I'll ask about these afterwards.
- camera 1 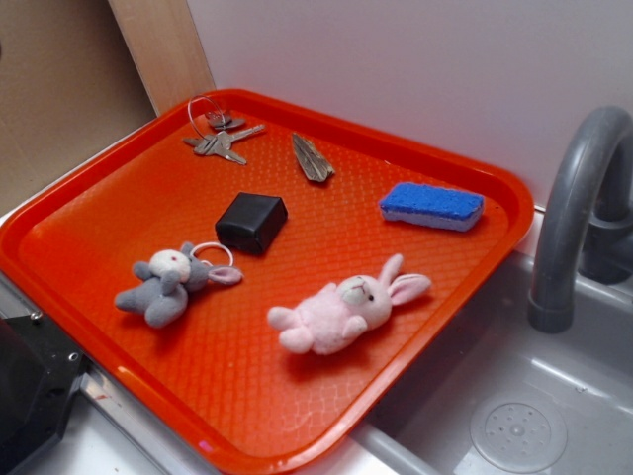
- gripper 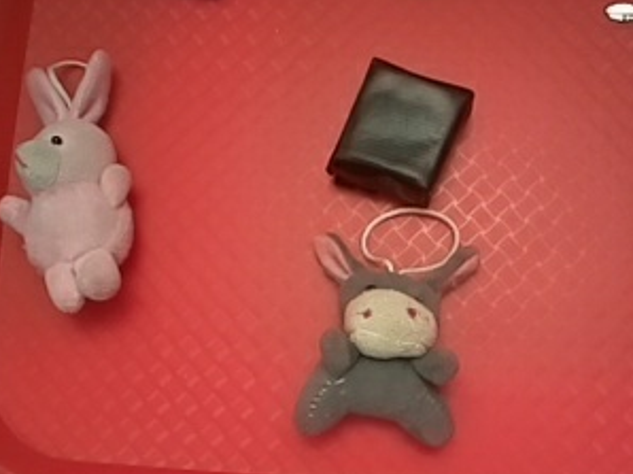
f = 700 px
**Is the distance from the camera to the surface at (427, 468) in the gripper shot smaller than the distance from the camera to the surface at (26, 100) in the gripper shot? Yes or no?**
Yes.

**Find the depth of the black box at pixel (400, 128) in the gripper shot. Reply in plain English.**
Depth: 28.2 centimetres.

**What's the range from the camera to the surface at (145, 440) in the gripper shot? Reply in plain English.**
28.7 centimetres.

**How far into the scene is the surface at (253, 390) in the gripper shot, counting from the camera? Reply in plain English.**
The surface at (253, 390) in the gripper shot sits about 28.6 centimetres away.

